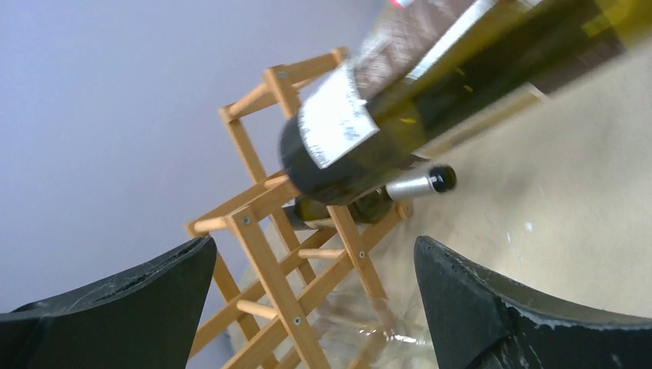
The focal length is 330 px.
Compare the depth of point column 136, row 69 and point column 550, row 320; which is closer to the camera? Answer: point column 550, row 320
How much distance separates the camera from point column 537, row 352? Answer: approx. 63 mm
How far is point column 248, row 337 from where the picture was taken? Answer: approx. 391 mm
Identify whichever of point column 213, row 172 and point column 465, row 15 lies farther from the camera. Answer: point column 213, row 172
